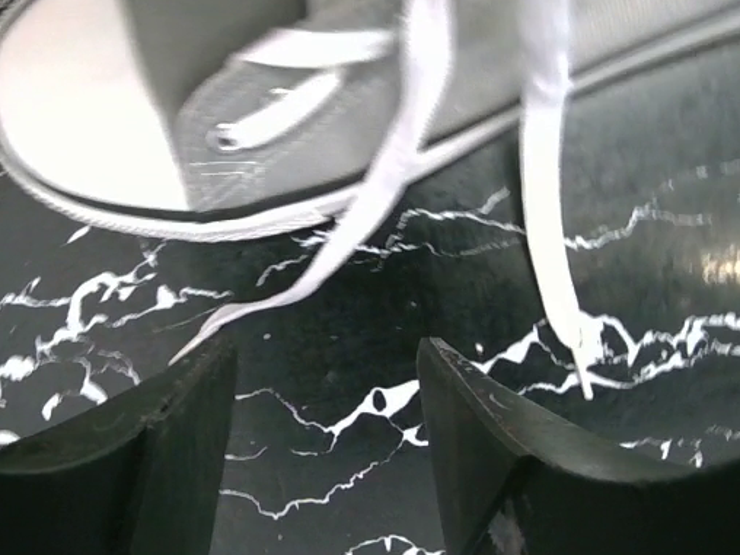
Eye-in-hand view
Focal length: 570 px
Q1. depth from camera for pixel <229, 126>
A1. 0.138 meters

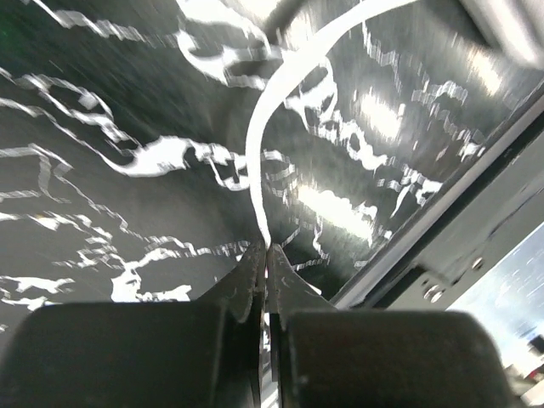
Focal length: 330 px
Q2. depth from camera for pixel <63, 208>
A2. 0.141 meters

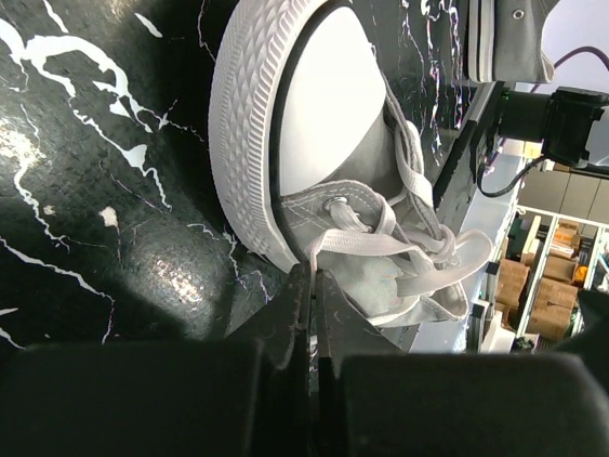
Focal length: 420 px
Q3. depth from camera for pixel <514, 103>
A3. 0.529 meters

